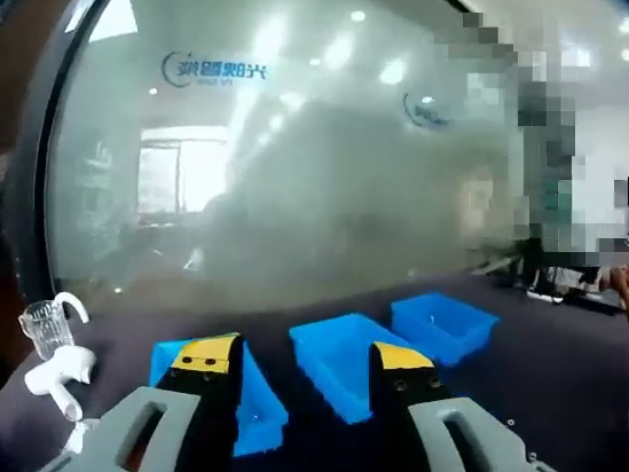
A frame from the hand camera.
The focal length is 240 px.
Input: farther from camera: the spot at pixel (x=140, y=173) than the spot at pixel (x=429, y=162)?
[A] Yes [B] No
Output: [B] No
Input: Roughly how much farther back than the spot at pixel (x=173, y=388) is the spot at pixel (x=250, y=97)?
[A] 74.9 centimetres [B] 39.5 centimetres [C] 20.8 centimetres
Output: [B] 39.5 centimetres
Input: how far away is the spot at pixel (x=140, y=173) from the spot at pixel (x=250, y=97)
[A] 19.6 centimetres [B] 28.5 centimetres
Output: [B] 28.5 centimetres
